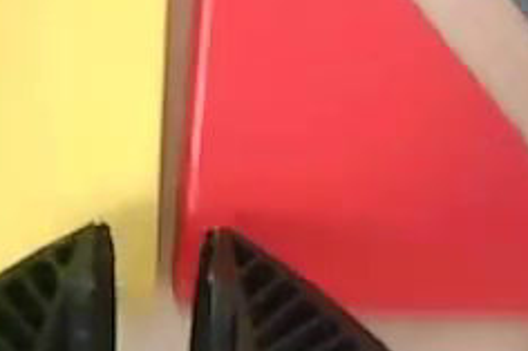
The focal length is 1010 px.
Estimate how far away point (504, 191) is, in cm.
13.7
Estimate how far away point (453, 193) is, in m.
0.136
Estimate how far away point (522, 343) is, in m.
0.148
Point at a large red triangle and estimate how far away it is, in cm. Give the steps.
Pixel: (350, 144)
Edge pixels: (176, 260), (444, 44)
Size in the image = sqrt((444 - 176)^2 + (260 - 44)^2) = 344 px
True size ≈ 4.6 cm
Depth = focal length * true size / size in the image = 1010 * 4.6 / 344 = 13.5 cm
